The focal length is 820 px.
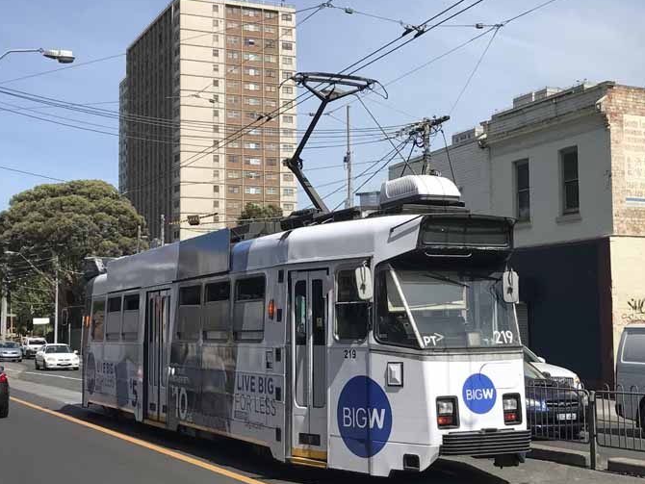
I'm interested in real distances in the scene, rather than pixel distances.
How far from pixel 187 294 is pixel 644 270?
1419 cm

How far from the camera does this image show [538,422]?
1220 cm

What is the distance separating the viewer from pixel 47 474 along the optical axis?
10721 mm

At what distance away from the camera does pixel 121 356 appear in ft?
53.2

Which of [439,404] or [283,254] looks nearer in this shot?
[439,404]

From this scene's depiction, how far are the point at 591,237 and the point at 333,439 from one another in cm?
1539

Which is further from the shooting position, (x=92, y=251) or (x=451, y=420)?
(x=92, y=251)

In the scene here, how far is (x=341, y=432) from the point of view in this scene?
923 centimetres

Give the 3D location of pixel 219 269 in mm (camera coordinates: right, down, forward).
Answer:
(-1510, 411, 12065)

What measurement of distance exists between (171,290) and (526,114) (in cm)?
1512

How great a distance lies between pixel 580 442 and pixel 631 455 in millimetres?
919

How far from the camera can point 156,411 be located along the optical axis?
14260mm

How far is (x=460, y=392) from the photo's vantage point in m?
8.71

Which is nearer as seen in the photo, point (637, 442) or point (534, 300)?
point (637, 442)

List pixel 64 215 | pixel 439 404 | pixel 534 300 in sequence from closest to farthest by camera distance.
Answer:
1. pixel 439 404
2. pixel 534 300
3. pixel 64 215

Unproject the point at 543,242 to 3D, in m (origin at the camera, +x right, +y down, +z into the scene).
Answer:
(6.58, 0.03, 24.28)

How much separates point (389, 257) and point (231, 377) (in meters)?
3.50

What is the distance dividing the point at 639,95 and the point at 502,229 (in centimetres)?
1532

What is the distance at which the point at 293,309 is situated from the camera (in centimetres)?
1013

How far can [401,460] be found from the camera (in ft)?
28.4

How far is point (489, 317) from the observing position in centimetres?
922

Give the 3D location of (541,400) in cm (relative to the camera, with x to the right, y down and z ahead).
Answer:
(325, 236, 1210)

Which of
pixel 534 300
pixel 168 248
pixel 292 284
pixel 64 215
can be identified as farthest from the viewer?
pixel 64 215
